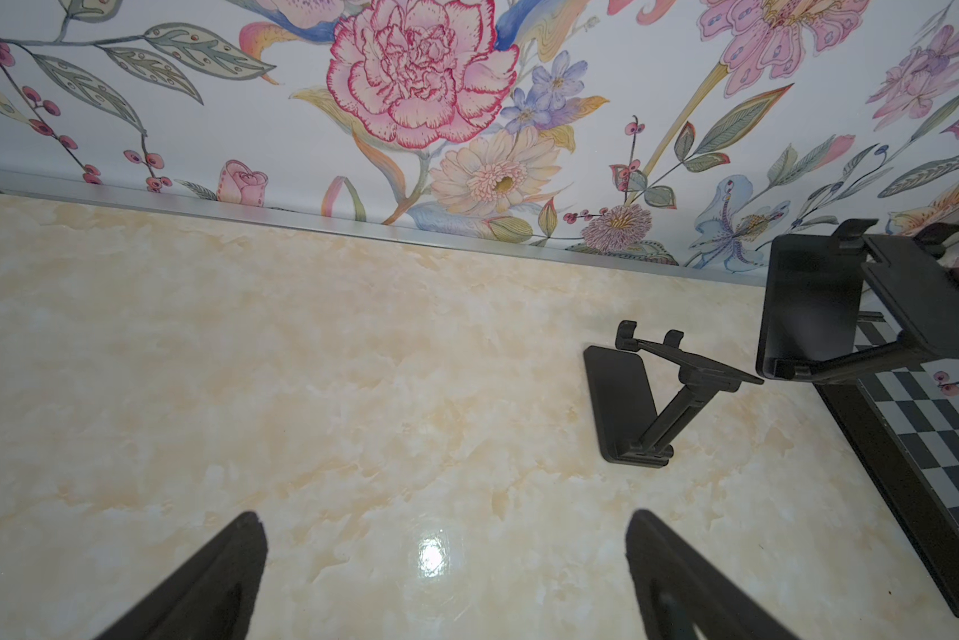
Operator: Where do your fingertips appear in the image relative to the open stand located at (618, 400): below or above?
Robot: Below.
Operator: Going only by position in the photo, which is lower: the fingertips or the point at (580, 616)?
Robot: The point at (580, 616).
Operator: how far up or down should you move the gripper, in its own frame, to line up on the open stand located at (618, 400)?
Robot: 15.5 centimeters down.
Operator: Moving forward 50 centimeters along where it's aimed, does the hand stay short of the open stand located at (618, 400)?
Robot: No.
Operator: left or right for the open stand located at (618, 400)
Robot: right
